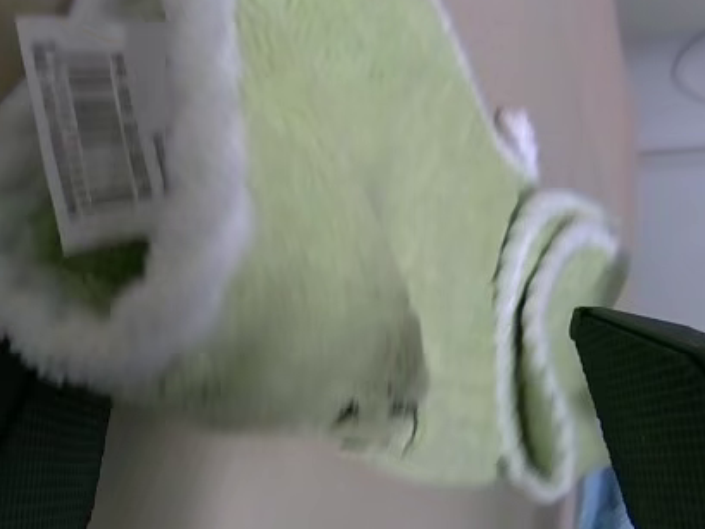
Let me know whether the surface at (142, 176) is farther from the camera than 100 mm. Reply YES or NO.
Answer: NO.
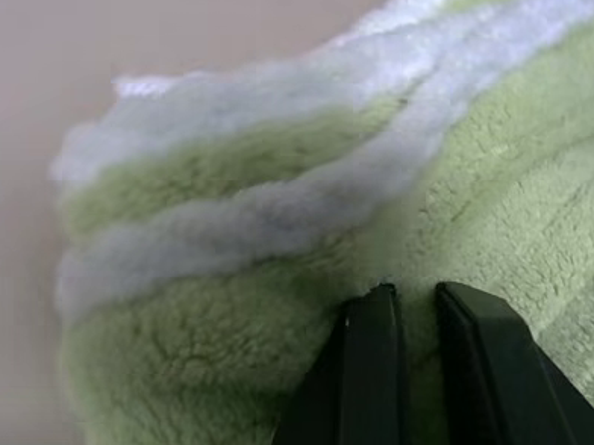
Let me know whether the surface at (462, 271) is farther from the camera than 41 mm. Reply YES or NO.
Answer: YES.
